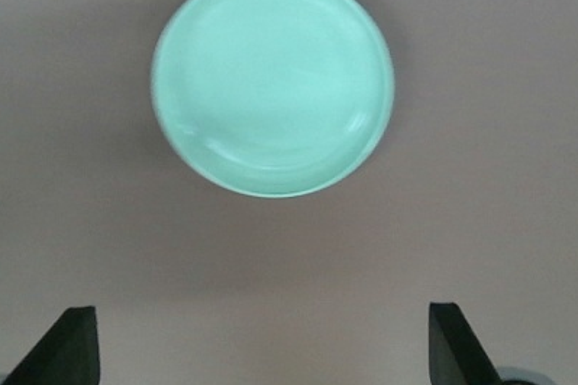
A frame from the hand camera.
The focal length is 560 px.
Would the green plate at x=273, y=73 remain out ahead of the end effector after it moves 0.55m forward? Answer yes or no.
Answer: No.
